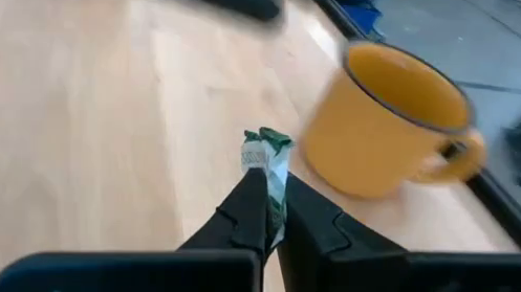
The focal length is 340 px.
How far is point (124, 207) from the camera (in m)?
0.22
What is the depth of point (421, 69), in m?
0.29
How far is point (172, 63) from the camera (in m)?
0.35
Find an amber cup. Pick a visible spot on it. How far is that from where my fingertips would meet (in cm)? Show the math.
Where the fingertips would meet: pixel (266, 181), depth ~ 10.9 cm
Amber cup: pixel (387, 125), depth ~ 23.5 cm
Forward = object depth - fingertip depth = 23.5 - 10.9 = 12.6 cm
Right of the fingertips ~ 9.6 cm
Down from the fingertips ~ -1.8 cm
Distance = sqrt(forward**2 + right**2 + down**2) = sqrt(12.6**2 + 9.6**2 + (-1.8)**2) = 15.9 cm
